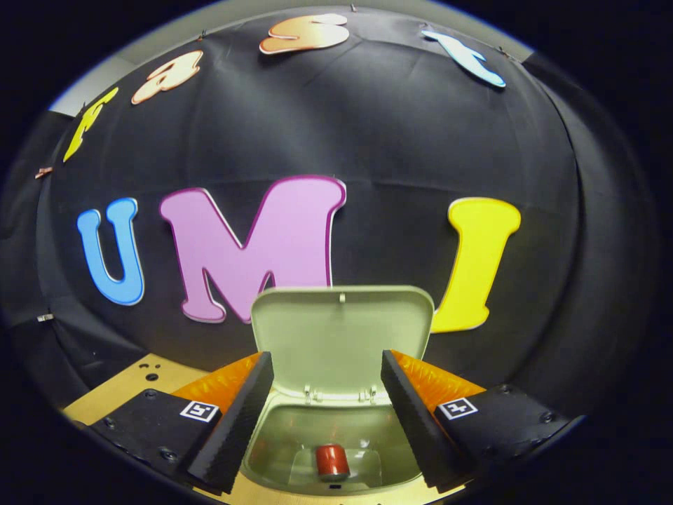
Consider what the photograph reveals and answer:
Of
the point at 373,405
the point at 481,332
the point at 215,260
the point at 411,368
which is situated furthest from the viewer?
the point at 481,332

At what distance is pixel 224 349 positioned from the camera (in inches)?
17.71

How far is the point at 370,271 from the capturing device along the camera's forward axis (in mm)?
363

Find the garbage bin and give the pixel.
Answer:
(331, 448)

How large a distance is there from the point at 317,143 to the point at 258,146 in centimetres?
9.6

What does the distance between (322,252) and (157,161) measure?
0.396m

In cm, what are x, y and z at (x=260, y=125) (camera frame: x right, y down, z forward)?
(-11.9, -23.6, 29.7)

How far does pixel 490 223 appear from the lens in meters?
0.321

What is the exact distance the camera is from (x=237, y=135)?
0.988 feet

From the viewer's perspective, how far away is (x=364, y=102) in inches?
11.02

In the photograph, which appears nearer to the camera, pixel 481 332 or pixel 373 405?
pixel 373 405

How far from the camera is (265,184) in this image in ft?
1.065

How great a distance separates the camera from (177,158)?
0.310 metres

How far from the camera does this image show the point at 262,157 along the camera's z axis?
31.3 centimetres

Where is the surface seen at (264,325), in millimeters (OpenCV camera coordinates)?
(-75, 86, 217)

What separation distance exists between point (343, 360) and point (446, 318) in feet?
0.868

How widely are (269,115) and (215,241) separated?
26.1 centimetres

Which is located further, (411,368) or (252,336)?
(252,336)
